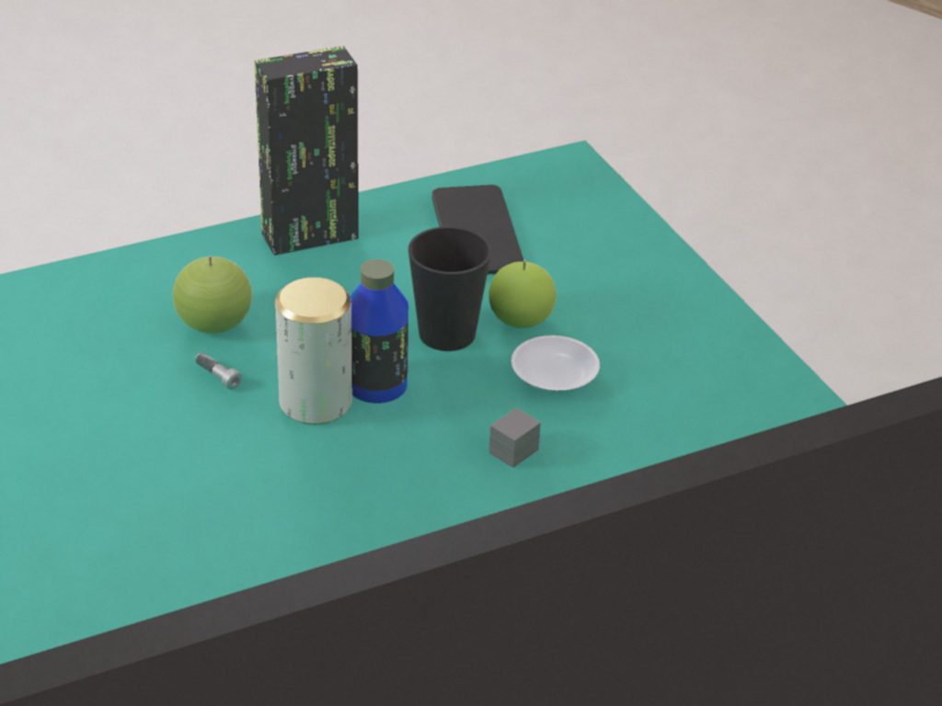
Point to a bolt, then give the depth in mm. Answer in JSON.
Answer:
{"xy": [220, 371], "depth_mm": 1711}

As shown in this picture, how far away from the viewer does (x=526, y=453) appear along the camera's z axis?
1646 millimetres

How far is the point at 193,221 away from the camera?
134.77 inches

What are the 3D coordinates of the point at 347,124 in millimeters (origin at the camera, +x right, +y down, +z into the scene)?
(-122, -225, 1824)

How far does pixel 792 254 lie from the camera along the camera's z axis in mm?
3402

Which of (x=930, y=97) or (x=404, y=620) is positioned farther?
(x=930, y=97)

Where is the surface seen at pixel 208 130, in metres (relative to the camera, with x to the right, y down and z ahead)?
(-0.522, -0.443, 3.679)

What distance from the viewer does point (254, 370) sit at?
5.698 feet

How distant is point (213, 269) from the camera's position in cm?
174.4

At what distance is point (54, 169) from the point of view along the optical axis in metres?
3.55

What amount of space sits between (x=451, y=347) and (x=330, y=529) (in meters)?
0.27

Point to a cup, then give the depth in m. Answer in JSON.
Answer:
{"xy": [448, 284], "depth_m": 1.708}

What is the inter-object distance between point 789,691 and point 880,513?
115 millimetres

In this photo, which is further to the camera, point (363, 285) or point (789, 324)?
point (789, 324)

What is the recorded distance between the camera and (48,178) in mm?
3520

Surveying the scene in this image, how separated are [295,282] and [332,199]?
248 mm

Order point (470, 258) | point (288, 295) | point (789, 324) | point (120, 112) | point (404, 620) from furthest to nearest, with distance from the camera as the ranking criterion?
point (120, 112) > point (789, 324) > point (470, 258) > point (288, 295) > point (404, 620)

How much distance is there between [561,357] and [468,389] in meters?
0.10

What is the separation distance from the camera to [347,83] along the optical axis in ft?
5.89
